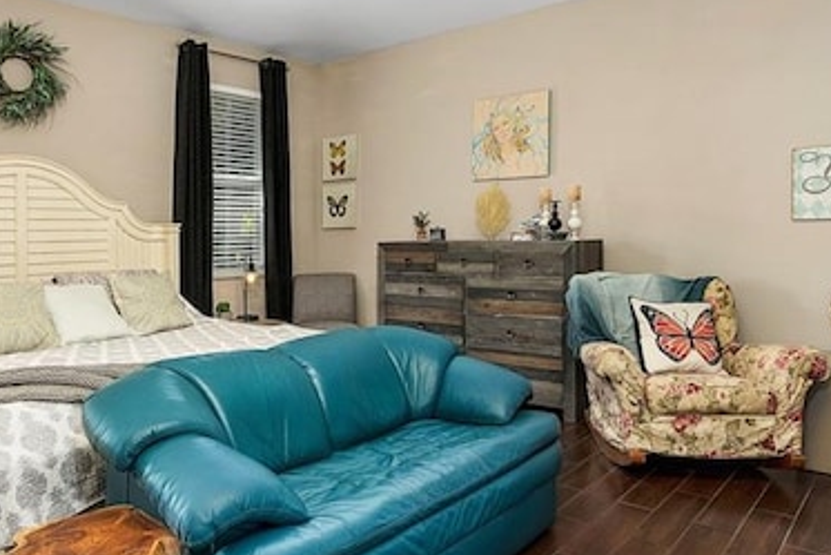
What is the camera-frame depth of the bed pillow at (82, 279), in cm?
401.2
